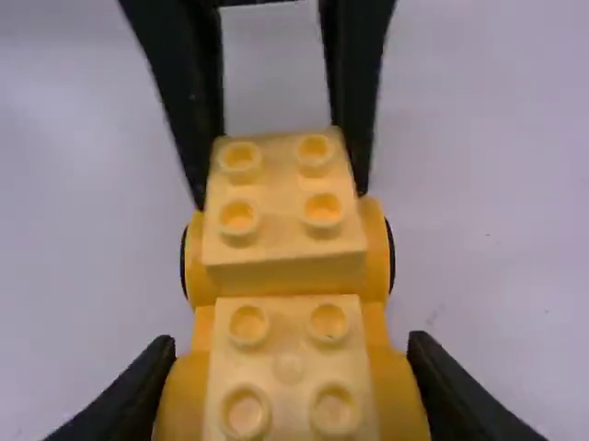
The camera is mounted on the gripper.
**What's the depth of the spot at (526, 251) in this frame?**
About 134mm.

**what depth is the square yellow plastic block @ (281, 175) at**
It's about 83mm away.

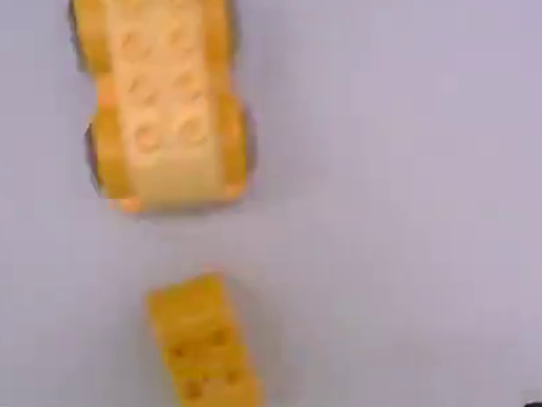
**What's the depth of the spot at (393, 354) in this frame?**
About 229mm.

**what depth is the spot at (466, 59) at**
It's about 244mm away.

